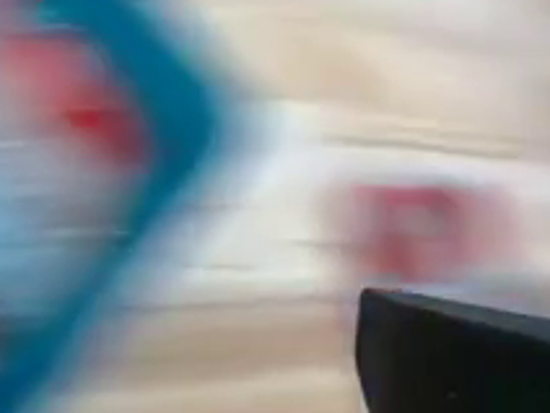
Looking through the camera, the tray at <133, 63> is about 30.8cm away.
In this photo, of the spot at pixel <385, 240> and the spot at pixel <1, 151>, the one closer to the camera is the spot at pixel <1, 151>.
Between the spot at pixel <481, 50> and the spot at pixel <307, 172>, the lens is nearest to the spot at pixel <307, 172>.
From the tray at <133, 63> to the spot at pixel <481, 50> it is 39.2cm.
